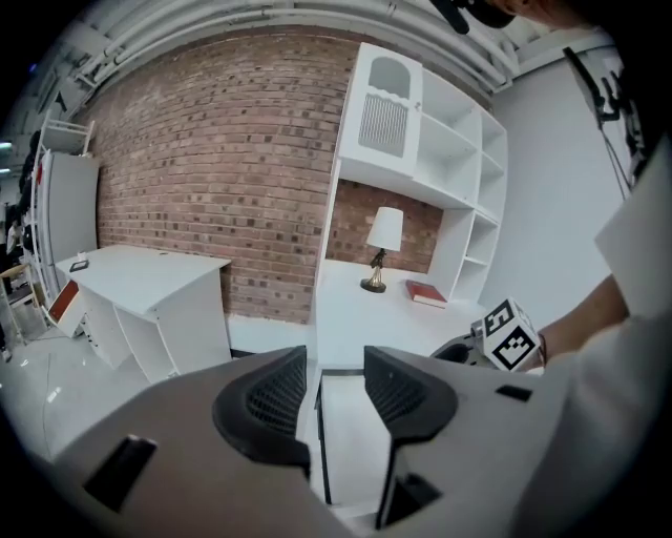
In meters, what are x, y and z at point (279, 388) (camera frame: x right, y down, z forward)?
(-0.029, 0.061, 0.068)

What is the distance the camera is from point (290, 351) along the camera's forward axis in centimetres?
8.6

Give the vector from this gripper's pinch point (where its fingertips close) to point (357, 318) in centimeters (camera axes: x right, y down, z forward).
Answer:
(6.0, 11.0, 39.0)

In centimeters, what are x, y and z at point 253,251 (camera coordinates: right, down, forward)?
(-48.8, -10.0, 87.1)

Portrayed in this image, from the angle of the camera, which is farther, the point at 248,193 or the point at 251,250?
the point at 251,250

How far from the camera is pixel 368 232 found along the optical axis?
36.28 inches

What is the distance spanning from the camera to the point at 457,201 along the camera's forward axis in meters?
0.629

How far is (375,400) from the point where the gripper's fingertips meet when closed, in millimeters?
44

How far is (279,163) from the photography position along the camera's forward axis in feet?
2.454

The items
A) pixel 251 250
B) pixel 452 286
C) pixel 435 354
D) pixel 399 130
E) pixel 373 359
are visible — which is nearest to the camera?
pixel 373 359

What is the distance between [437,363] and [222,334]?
1.175 meters

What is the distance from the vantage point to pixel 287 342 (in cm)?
105.2

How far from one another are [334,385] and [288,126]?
1.179m

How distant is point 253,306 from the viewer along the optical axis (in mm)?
975

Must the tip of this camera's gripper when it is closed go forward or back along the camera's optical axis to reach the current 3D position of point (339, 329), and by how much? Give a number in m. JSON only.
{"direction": "forward", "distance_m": 0.320}

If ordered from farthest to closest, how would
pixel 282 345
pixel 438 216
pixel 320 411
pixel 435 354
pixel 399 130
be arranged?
pixel 282 345
pixel 438 216
pixel 399 130
pixel 320 411
pixel 435 354

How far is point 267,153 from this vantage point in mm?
722

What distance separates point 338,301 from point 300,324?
1.923 ft

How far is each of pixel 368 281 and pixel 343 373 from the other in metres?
0.466

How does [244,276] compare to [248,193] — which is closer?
[248,193]

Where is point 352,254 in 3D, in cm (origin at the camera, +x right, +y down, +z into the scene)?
(9.4, -8.3, 94.9)

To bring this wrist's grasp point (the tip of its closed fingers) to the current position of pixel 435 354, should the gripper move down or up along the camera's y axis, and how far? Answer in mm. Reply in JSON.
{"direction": "down", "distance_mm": 116}

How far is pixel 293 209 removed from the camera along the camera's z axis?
833mm

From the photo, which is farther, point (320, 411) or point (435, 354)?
point (320, 411)

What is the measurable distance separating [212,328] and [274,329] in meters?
0.401

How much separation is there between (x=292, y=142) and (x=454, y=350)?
1.080 meters

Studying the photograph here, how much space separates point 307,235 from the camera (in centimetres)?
88.6
